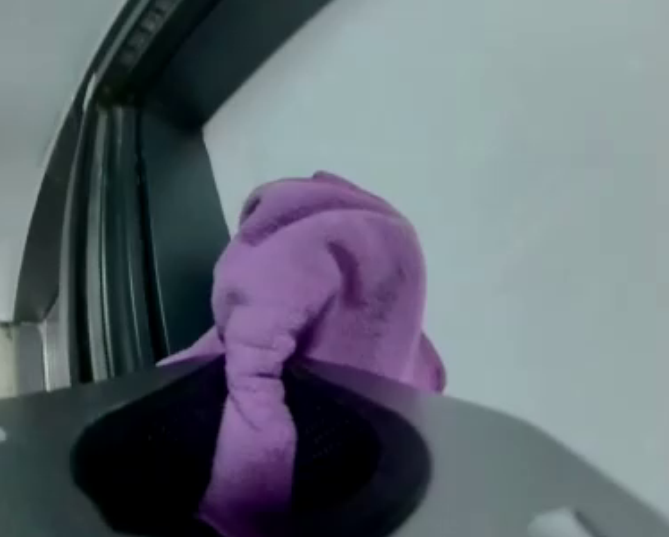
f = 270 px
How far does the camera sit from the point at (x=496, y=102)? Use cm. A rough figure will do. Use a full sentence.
The point at (x=496, y=102) is at a depth of 10 centimetres.
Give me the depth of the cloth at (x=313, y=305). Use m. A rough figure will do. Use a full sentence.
From where the picture was taken, the cloth at (x=313, y=305) is about 0.10 metres away.
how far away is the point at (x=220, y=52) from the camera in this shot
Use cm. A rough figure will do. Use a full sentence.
Measured from the camera, the point at (x=220, y=52) is 13 centimetres away.
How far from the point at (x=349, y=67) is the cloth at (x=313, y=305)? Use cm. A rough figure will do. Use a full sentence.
distance from the cloth at (x=313, y=305) to the point at (x=349, y=67) is roughly 13 centimetres
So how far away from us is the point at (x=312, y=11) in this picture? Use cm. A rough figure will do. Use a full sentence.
The z-distance from the camera to the point at (x=312, y=11) is 13 centimetres.
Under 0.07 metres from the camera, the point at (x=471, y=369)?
No
